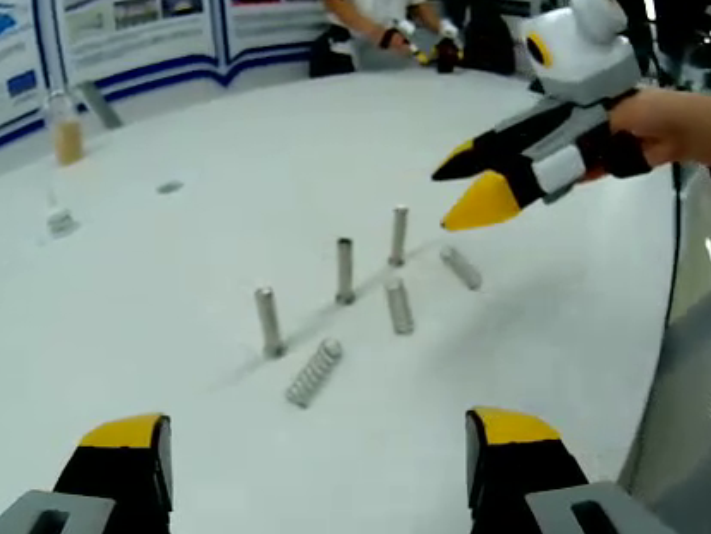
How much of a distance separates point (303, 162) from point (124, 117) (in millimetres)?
1857

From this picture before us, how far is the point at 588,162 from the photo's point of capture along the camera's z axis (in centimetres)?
18.5

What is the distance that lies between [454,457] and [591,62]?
25.4 cm

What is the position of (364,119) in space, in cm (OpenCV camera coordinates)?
(2.6, -31.7, 74.1)

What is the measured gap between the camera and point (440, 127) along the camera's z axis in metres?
0.703

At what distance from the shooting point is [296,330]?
27.6 centimetres

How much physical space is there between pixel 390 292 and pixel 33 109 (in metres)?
2.170

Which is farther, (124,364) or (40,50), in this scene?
(40,50)

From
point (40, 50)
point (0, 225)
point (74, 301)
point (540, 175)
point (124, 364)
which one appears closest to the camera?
point (540, 175)

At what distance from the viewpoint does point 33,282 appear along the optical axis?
11.75 inches

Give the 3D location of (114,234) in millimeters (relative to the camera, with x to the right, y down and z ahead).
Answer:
(-298, -38, 380)

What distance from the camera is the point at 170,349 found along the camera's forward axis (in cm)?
25.3

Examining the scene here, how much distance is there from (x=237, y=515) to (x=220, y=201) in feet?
1.238

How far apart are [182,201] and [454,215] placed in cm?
37.0

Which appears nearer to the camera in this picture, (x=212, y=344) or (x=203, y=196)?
(x=212, y=344)

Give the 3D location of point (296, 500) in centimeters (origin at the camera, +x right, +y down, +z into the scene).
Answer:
(-2.9, 13.2, 17.2)

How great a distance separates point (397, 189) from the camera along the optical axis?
46.8cm

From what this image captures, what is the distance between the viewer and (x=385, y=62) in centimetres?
140.1

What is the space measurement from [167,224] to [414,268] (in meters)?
0.293

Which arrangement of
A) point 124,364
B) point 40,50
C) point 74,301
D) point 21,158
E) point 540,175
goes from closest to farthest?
point 540,175 → point 124,364 → point 74,301 → point 40,50 → point 21,158

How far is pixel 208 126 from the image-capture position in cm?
74.1

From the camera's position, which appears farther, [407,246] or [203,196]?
[203,196]

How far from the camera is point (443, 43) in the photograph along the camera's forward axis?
4.457 ft
